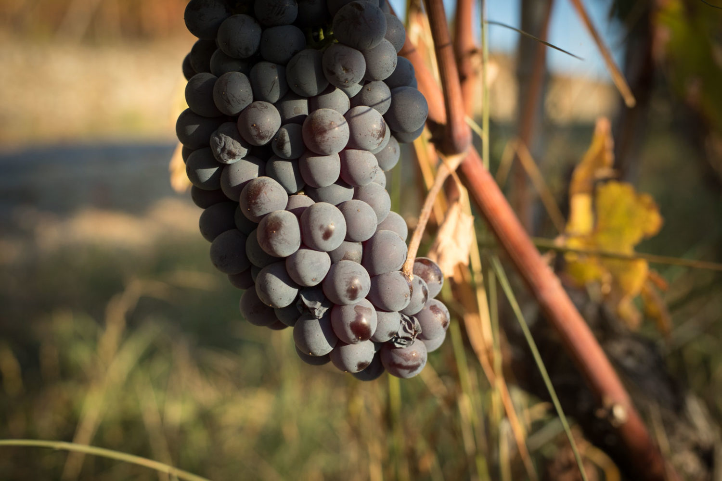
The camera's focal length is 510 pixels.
Is the grape stem in excess of 10 centimetres from the lens? -> yes
Tell me: the curled dry leaf seen at <453, 240> or the grape seen at <262, 197>, which is nearer the camera? Reply in plain English. -> The nearer one is the grape.
What distance is the surface at <473, 181> from the camera at (centimetres)? Reply in plain English. -> 17.8 centimetres from the camera.
Less than 20 centimetres from the camera: is that where the surface at <406, 103> is? -> yes
So how far away from us is the surface at <290, 56> in this picture (centimetres)? Reply in plain English. -> Roughly 14.1 centimetres from the viewpoint.
50 centimetres — is the surface at <467, 273> closer than that to the camera? -> yes
How far are the grape seen at <262, 197> and the grape stem seen at <427, 208> from each other (centimetres)? Reply in plain English. -> Estimated: 5.2 centimetres.
